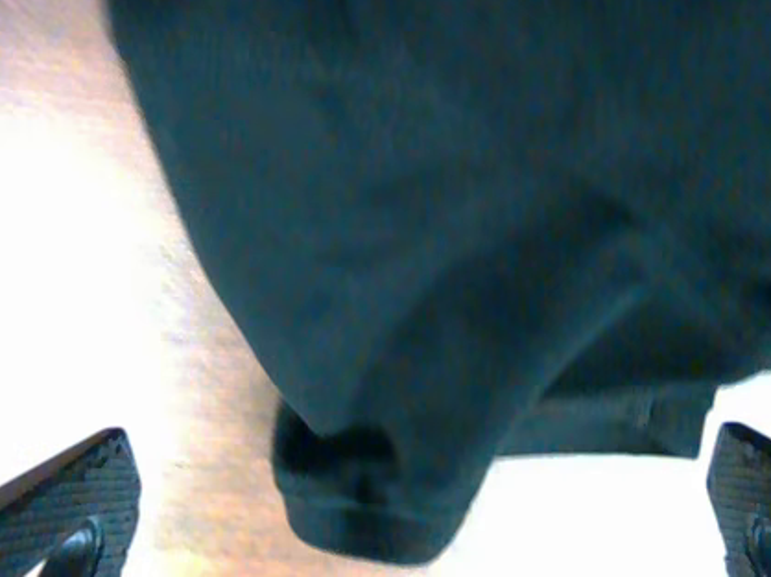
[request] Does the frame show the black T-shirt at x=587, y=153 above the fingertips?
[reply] Yes.
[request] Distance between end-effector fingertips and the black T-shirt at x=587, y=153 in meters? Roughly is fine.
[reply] I'd put it at 0.10 m.
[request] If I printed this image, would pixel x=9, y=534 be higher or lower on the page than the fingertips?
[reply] In the image, pixel x=9, y=534 appears lower than the fingertips.
